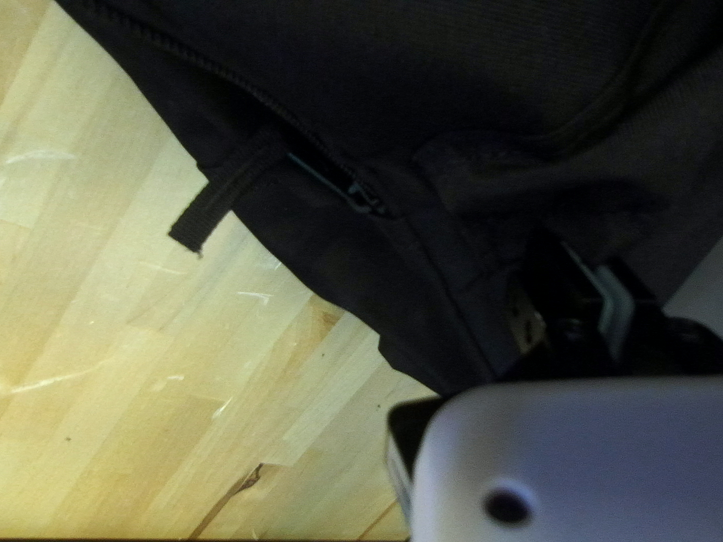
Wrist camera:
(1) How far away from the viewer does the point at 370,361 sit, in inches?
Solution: about 13.8in
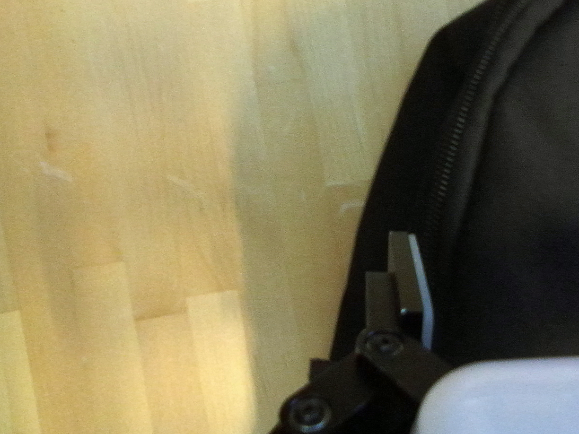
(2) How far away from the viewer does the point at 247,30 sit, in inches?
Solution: about 11.4in
